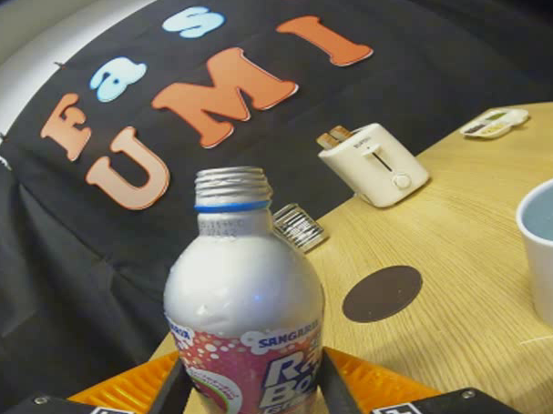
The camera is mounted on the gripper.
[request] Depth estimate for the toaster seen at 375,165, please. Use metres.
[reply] The camera is 0.53 metres from the toaster seen at 375,165.
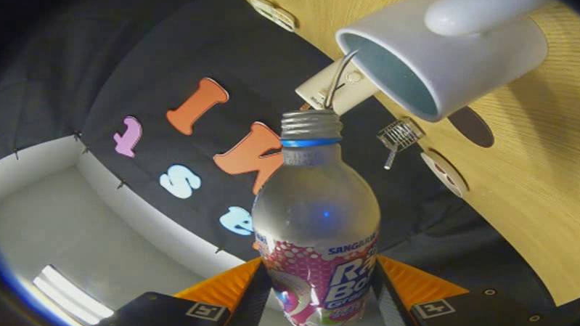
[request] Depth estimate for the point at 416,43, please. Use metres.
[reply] The camera is 0.09 metres from the point at 416,43.
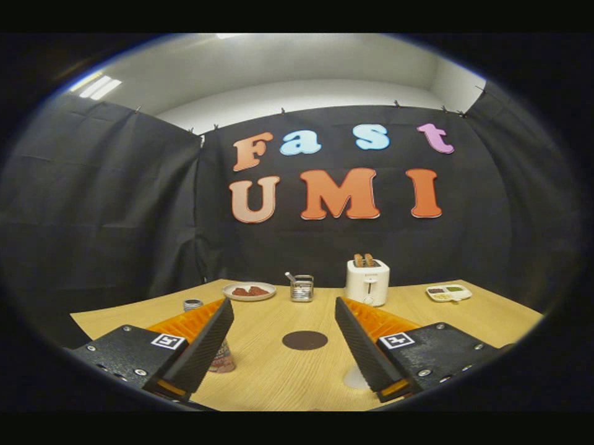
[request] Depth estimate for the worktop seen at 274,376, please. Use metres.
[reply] The camera is 0.26 metres from the worktop seen at 274,376.
